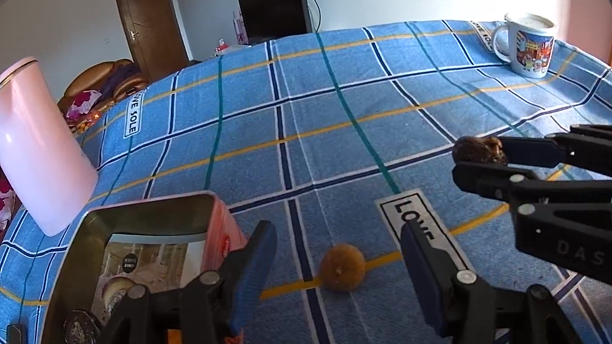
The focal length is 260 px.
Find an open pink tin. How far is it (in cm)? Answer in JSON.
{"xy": [143, 209], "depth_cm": 15.4}
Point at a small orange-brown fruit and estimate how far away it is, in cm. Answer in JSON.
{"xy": [342, 267], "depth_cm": 13.1}
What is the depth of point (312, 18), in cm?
156.1
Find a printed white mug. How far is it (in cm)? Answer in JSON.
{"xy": [528, 45], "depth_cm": 30.7}
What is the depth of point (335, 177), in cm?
21.3
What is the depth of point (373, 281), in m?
0.141
